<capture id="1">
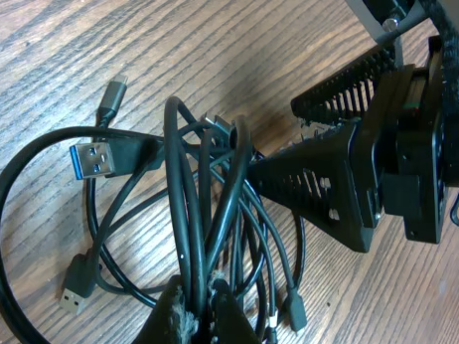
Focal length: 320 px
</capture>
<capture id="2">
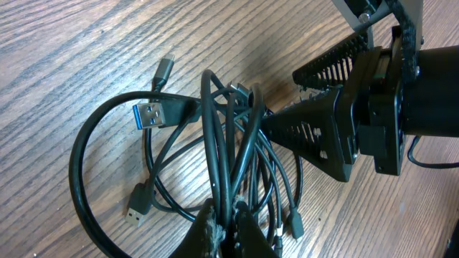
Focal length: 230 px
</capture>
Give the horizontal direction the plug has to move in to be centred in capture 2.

right

